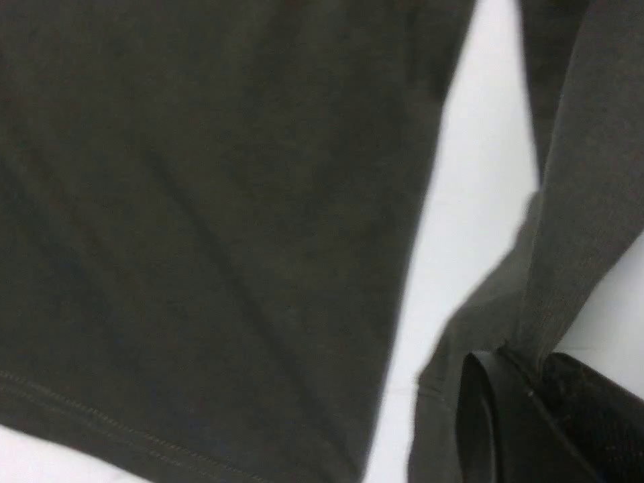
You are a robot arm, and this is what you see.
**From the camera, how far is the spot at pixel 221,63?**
roughly 9.5 in

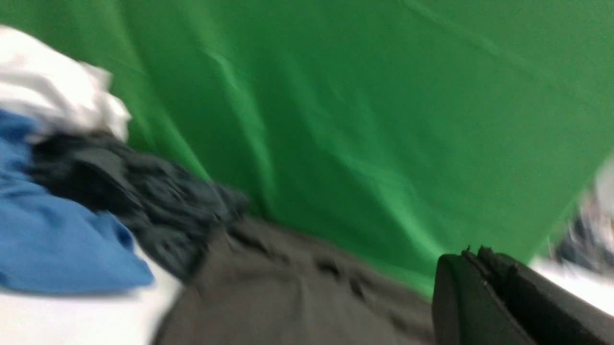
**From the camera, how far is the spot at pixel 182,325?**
roughly 16.6 in

